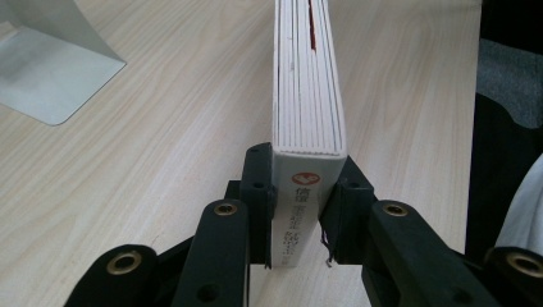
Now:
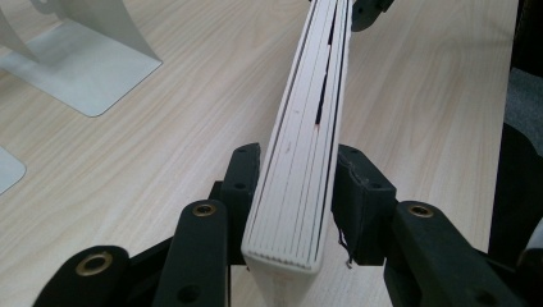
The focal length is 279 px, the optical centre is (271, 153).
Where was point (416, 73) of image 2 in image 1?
[387, 51]
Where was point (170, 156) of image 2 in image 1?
[139, 158]
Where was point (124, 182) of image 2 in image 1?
[92, 189]
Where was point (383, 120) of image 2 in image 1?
[355, 101]
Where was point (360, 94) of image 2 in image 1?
hidden
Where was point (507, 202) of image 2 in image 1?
[487, 172]
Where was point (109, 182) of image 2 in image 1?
[76, 190]
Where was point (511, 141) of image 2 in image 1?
[487, 111]
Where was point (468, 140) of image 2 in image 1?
[441, 113]
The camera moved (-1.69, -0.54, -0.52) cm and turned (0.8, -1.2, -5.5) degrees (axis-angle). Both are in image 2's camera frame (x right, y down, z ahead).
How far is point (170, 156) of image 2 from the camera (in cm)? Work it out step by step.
In image 1: (139, 158)
Lens distortion: small
With the camera's turn undone = (139, 158) rotated by (-0.8, 1.2, 5.5) degrees = (146, 150)
Shift in x = 146 - 170 = -24 px
Pixels from centre = 146 - 271 = -125 px
Depth = (focal length * move right - pixels from centre * move ahead) / shift = (279 * (-1.69) - (-125) * (-0.52)) / (-24) = (-471.51 - 65) / (-24) = -536.51 / (-24) = 22.4 cm
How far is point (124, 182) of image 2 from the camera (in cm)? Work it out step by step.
In image 1: (92, 189)
Lens distortion: small
With the camera's turn undone = (92, 189) rotated by (-0.8, 1.2, 5.5) degrees = (97, 176)
Shift in x = 97 - 124 = -27 px
Pixels from centre = 97 - 271 = -174 px
Depth = (focal length * move right - pixels from centre * move ahead) / shift = (279 * (-1.69) - (-174) * (-0.52)) / (-27) = (-471.51 - 90.48) / (-27) = -561.99 / (-27) = 20.8 cm
